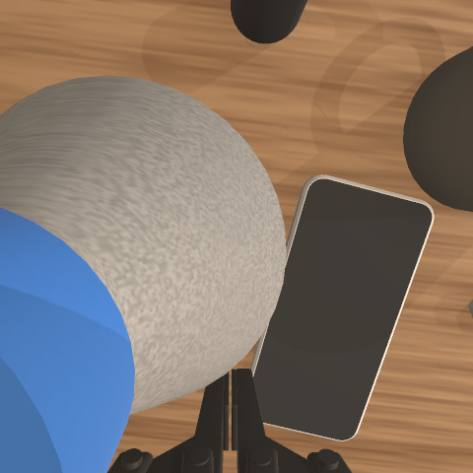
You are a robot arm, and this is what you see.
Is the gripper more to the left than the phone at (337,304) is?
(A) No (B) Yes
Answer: B
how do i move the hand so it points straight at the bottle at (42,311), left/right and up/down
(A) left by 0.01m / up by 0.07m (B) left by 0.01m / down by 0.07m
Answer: A
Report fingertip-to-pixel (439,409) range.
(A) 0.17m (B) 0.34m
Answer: A
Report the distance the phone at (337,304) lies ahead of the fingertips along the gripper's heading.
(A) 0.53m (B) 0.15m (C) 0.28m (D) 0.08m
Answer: D
